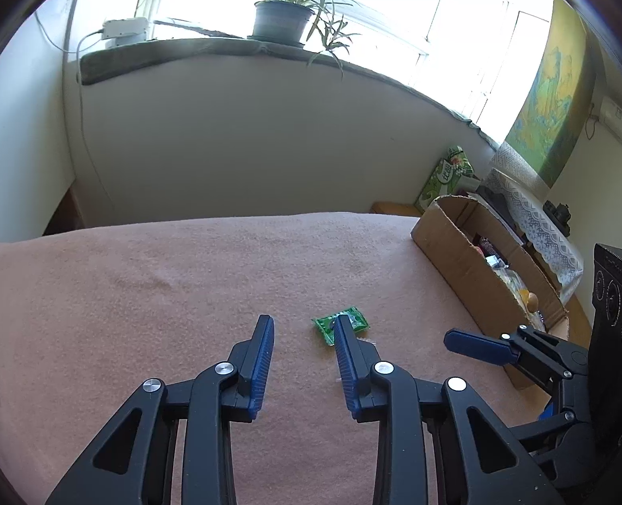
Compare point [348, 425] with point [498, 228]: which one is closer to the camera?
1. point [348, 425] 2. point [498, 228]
1. point [348, 425]
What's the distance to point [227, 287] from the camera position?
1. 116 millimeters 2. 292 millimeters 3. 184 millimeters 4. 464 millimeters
3. 184 millimeters
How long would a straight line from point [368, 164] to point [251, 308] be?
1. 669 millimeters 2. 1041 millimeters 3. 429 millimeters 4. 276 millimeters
1. 669 millimeters
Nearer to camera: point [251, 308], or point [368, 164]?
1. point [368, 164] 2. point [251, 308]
2. point [251, 308]
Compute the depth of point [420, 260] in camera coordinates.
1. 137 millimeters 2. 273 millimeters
2. 273 millimeters
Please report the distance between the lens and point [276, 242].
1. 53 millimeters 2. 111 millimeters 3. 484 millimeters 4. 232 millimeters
4. 232 millimeters
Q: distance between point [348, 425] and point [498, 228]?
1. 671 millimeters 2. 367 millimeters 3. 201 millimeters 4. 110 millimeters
2. 367 millimeters
